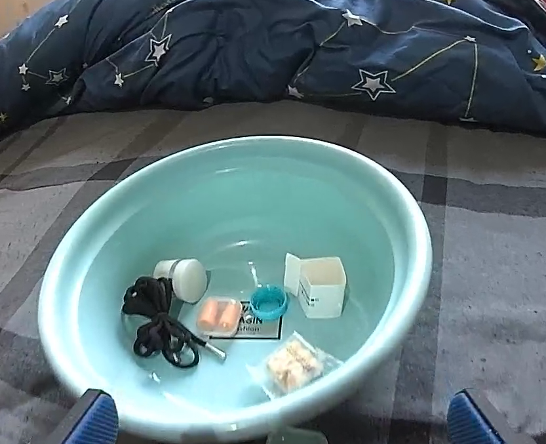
Q: Looking at this photo, what's the depth of point (x=73, y=89) (m)? Format: JSON
A: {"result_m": 0.709}
Q: Tell me how far into the scene point (x=236, y=281) sits, measured from the camera. Report lengths in m. Format: JSON
A: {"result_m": 0.357}
Q: Where along the depth axis is point (x=68, y=36), counting from the camera (m)? Format: JSON
A: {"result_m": 0.637}
